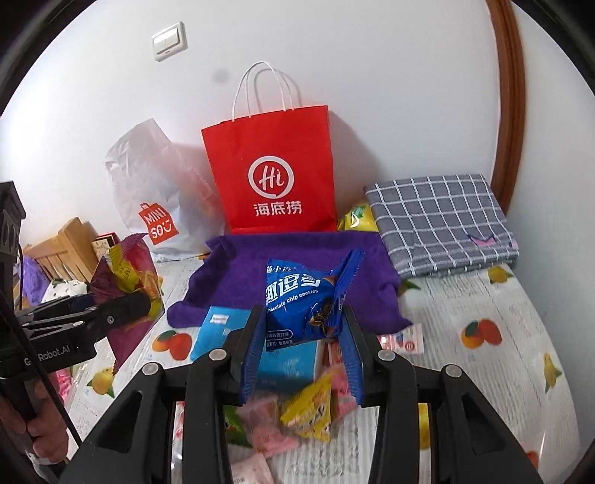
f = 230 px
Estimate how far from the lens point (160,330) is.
About 33.3 centimeters.
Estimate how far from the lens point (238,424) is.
About 19.9 centimeters.
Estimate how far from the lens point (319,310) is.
About 11.2 centimeters.
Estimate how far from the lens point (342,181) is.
About 50.5 centimeters.
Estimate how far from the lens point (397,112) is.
About 39.2 centimeters.
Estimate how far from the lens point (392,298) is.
About 30.4 centimeters.
